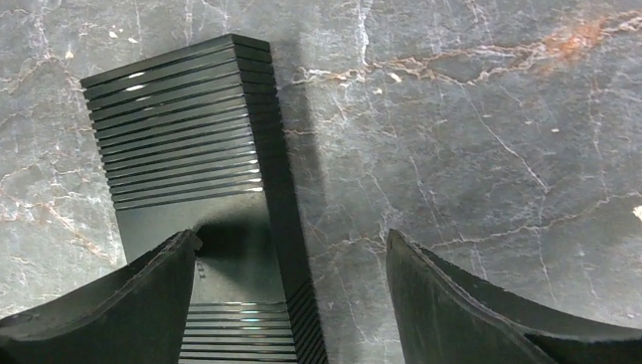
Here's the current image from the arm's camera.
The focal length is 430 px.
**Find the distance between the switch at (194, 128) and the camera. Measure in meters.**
About 0.144 m.

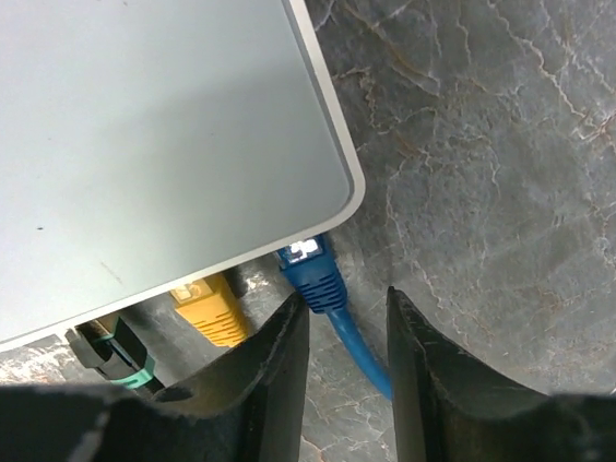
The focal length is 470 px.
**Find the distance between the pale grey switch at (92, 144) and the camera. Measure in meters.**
About 0.090 m.

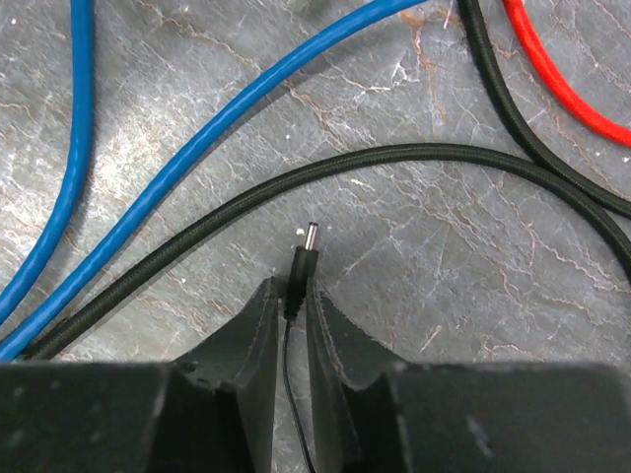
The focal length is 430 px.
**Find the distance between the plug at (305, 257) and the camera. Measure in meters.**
About 0.152 m.

